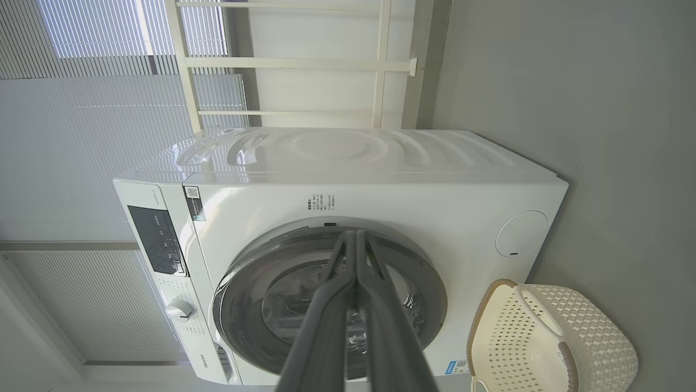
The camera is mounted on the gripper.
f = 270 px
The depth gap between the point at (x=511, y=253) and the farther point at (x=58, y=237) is 81 centimeters.
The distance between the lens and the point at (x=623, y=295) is 37 centimeters.
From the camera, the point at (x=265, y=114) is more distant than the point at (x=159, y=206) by 67 centimeters.
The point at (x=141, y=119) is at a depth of 109 centimeters.
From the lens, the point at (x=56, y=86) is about 102 centimeters away.
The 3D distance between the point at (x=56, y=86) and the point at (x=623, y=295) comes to 182 centimeters.
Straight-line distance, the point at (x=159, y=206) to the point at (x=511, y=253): 60 centimeters.
